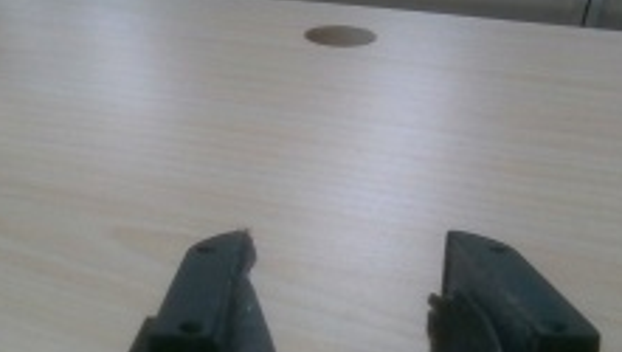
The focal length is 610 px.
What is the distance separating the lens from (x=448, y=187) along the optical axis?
258mm

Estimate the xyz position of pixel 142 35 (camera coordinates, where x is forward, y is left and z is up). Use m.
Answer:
(0.423, 0.115, 0.095)

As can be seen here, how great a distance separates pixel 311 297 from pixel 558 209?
4.50 inches

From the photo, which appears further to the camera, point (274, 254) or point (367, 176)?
point (367, 176)

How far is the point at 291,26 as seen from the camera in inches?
17.35

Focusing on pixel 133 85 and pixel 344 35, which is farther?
pixel 344 35

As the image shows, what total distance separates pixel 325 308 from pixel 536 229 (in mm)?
95

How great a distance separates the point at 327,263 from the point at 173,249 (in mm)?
55

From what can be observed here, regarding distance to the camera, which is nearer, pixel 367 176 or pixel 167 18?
pixel 367 176

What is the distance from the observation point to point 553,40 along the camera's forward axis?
42.1 cm

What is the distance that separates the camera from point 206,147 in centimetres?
28.2

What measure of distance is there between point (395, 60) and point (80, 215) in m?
0.226

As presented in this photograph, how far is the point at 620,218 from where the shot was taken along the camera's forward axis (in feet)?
0.800

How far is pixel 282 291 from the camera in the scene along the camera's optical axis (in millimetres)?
198

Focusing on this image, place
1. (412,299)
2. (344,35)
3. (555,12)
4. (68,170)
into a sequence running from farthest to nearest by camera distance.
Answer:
1. (555,12)
2. (344,35)
3. (68,170)
4. (412,299)

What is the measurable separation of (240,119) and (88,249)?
0.118 metres

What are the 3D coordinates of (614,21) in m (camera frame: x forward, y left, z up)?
(1.497, -0.710, 0.358)

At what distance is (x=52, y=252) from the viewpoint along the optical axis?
21.1 cm

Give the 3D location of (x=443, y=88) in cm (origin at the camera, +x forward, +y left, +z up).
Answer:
(35.0, -7.3, 4.8)

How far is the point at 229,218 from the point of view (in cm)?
23.3

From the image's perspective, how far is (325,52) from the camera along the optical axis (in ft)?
1.310

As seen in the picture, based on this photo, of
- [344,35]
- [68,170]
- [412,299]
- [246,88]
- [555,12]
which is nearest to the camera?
[412,299]

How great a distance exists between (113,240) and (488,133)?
7.14 inches
